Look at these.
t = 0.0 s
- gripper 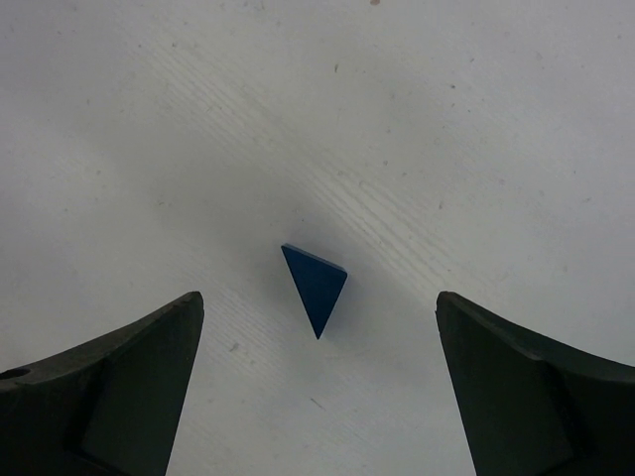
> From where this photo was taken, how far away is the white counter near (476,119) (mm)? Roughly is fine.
Roughly 230 mm
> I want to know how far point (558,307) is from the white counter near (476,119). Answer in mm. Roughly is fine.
Roughly 124 mm
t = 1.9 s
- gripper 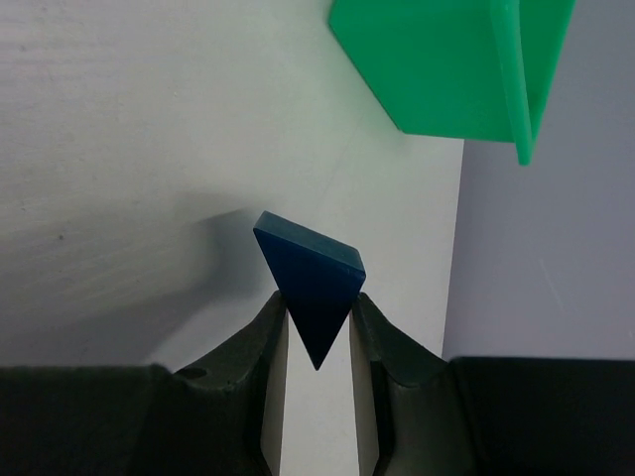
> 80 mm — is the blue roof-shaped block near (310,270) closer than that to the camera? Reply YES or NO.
NO
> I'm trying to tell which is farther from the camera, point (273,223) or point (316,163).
Point (316,163)
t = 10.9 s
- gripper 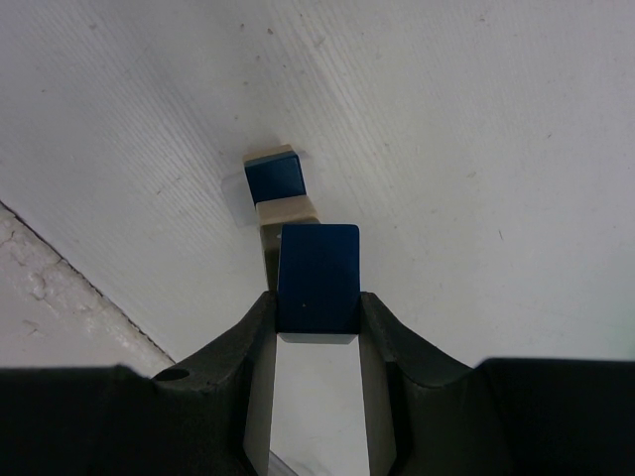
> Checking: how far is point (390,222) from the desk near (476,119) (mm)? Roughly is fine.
Roughly 92 mm
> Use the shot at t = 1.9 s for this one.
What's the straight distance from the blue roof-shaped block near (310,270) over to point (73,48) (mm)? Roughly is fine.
Roughly 86 mm
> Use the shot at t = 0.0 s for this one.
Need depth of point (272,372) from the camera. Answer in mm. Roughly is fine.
Roughly 246 mm
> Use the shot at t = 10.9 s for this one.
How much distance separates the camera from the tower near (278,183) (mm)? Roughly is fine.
Roughly 211 mm
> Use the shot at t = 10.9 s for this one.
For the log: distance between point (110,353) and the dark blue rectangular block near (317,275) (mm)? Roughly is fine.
Roughly 205 mm
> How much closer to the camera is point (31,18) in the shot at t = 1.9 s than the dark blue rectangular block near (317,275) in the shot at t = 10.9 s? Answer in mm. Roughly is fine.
59 mm
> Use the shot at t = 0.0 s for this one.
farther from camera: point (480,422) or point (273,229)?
Point (273,229)
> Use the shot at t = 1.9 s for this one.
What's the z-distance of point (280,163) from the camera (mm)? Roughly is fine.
Roughly 163 mm
